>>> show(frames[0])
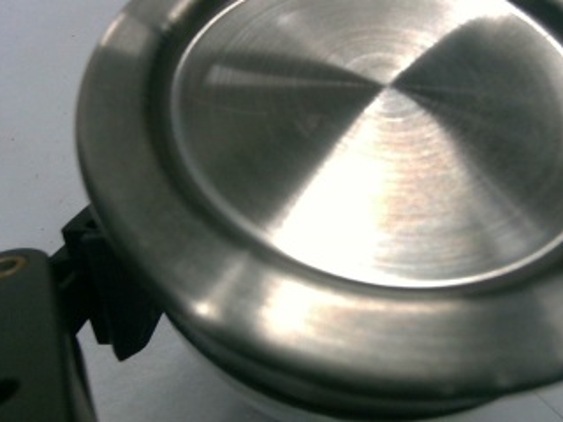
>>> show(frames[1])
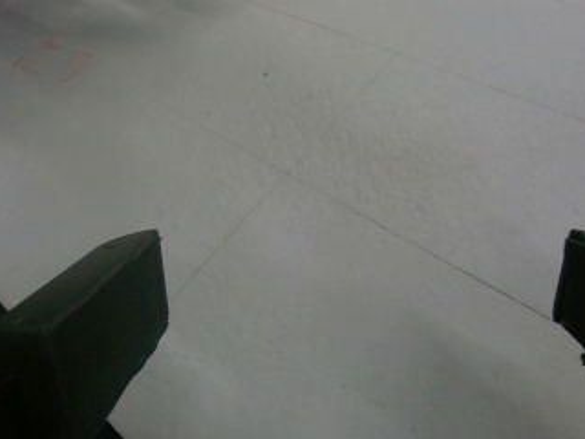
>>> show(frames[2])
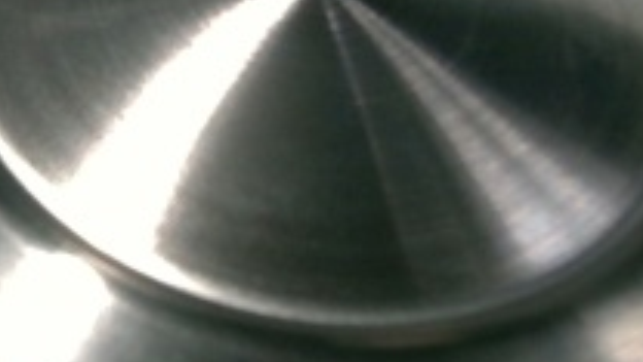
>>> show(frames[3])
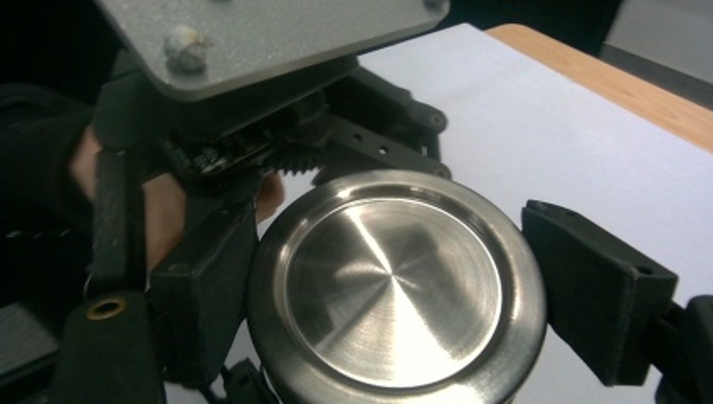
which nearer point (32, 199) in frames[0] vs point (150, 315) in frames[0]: point (150, 315) in frames[0]
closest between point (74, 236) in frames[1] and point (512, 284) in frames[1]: point (512, 284) in frames[1]
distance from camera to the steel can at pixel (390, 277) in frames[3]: 7.8 centimetres
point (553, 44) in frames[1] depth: 19.5 centimetres
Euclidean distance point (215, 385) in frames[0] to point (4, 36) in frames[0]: 21.5 centimetres
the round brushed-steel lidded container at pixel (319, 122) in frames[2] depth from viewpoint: 7.5 centimetres
